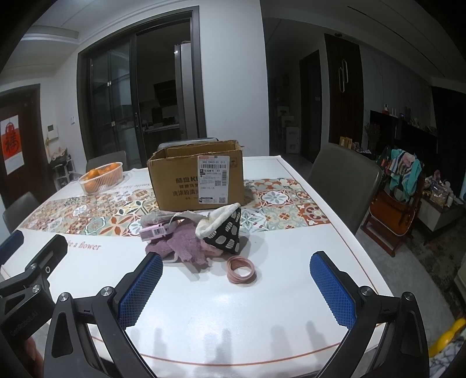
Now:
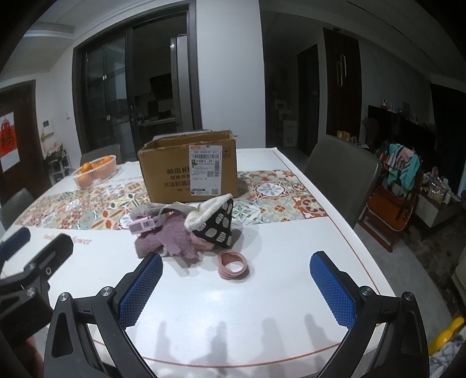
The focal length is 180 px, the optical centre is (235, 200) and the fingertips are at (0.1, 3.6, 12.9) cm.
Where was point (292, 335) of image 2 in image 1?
[294, 336]
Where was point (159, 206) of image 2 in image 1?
[170, 214]
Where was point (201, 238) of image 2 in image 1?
[211, 245]
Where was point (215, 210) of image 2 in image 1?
[225, 219]
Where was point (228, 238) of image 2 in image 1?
[236, 245]
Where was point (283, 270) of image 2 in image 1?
[288, 275]
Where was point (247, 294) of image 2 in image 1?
[254, 297]
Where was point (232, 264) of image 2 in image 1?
[240, 269]
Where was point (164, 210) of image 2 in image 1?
[174, 218]
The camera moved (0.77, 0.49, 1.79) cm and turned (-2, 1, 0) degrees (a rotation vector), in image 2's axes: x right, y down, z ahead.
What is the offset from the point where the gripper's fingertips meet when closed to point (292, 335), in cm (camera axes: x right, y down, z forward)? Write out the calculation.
Same point in image 1: (294, 336)
Lens distortion: too large to triangulate
Depth ≈ 16.9 cm
Right of the camera ≈ 7.1 cm
Down from the camera ≈ 17.0 cm
From the fingertips = (right, down, depth) − fingertips = (7.1, 17.0, 16.9) − (0.1, 3.6, 12.9) = (7.0, 13.4, 4.0) cm
Between the fingers? no
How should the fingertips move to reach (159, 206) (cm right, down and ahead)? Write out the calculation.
Same point in image 1: (170, 214)
Lens distortion: small
Without the rotation = (170, 214) rotated by (2, -1, 0) degrees = (167, 208)
Parallax in x = 167 − 159 = 8 px, too small to triangulate
Depth ≈ 32.7 cm
Right of the camera ≈ -14.7 cm
Down from the camera ≈ 1.1 cm
From the fingertips = (right, down, depth) − fingertips = (-14.7, 1.1, 32.7) − (0.1, 3.6, 12.9) = (-14.8, -2.5, 19.8) cm
Between the fingers? no
